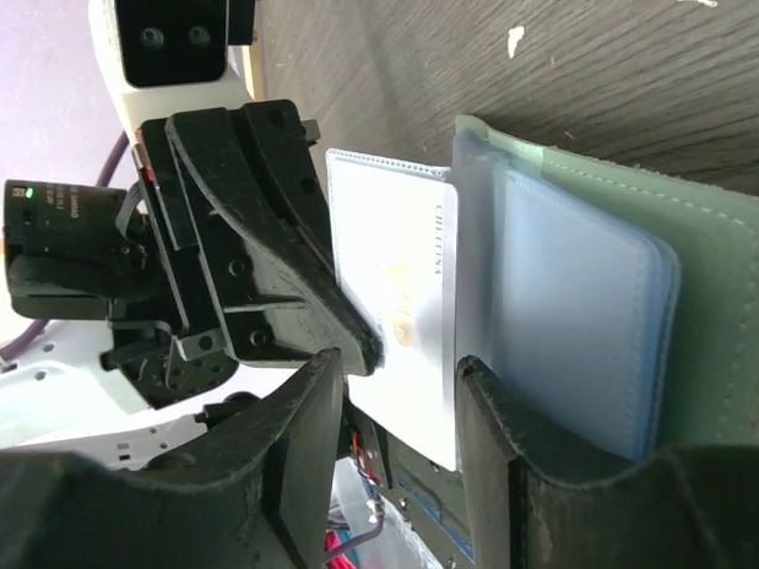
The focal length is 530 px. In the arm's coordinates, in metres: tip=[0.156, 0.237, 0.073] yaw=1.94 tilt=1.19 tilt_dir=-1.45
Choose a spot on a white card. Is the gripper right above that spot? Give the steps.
White card: at (390, 196)
Spot straight below the gripper: (576, 313)
Error right in the picture ≈ -0.019 m
Error up in the picture ≈ 0.042 m
Picture right, in the arm's axes = (cos(yaw), sin(yaw)) = (cos(1.94), sin(1.94)) = (-0.361, 0.933)
Picture up, in the arm's axes = (-sin(yaw), cos(yaw)) = (-0.933, -0.361)
Move = error right * picture right + error up * picture up = -0.019 * (-0.361, 0.933) + 0.042 * (-0.933, -0.361) = (-0.032, -0.033) m
Goal = tip + move = (0.156, 0.237) + (-0.032, -0.033) = (0.124, 0.204) m
Distance to move = sqrt((-0.032)^2 + (-0.033)^2) = 0.046 m
Lined up (within 0.02 m)? 0.046 >= 0.02, so no
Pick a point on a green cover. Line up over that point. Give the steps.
Green cover: at (730, 232)
Spot straight below the gripper: (576, 313)
Error right in the picture ≈ 0.055 m
Error up in the picture ≈ 0.065 m
Picture right, in the arm's axes = (cos(yaw), sin(yaw)) = (cos(1.94), sin(1.94)) = (-0.361, 0.933)
Picture up, in the arm's axes = (-sin(yaw), cos(yaw)) = (-0.933, -0.361)
Move = error right * picture right + error up * picture up = 0.055 * (-0.361, 0.933) + 0.065 * (-0.933, -0.361) = (-0.081, 0.028) m
Goal = tip + move = (0.156, 0.237) + (-0.081, 0.028) = (0.075, 0.265) m
Distance to move = sqrt((-0.081)^2 + 0.028^2) = 0.086 m
Lined up before moving (within 0.02 m)? 0.086 >= 0.02, so no
